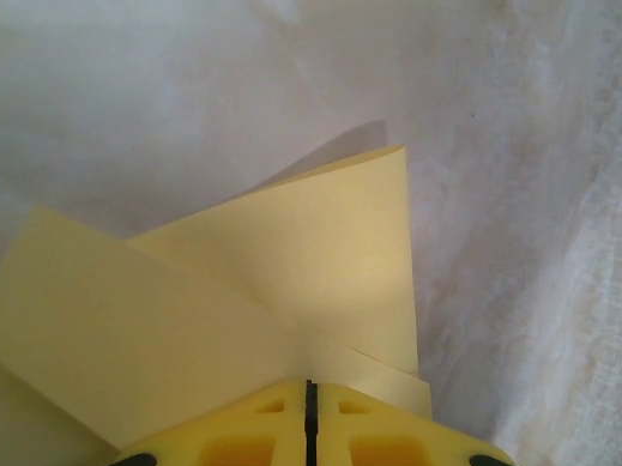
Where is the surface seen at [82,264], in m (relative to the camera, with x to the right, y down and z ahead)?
(-0.030, 0.004, 0.062)

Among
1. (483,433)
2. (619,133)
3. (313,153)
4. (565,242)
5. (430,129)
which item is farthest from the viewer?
(619,133)

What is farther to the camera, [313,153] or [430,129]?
[430,129]

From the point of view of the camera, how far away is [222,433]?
0.231 feet

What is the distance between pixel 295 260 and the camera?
0.088 m

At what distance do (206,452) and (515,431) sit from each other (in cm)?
16.6

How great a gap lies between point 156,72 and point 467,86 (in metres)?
0.089

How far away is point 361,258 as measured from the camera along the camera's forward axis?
0.332 ft

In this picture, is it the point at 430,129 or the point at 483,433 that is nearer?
the point at 430,129

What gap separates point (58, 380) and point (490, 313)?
134 millimetres

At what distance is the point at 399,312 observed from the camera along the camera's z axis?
0.379 feet

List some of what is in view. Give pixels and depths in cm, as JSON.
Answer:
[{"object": "paper", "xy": [293, 266], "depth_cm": 8.8}]

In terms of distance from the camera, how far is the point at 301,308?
0.299ft

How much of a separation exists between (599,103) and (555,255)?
2.88 inches

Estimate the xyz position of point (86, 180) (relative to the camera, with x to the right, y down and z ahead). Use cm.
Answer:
(-3.0, -0.7, 6.2)

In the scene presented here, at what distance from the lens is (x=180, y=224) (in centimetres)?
7.2

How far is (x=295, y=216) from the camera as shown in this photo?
8.6 cm

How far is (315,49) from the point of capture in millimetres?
87
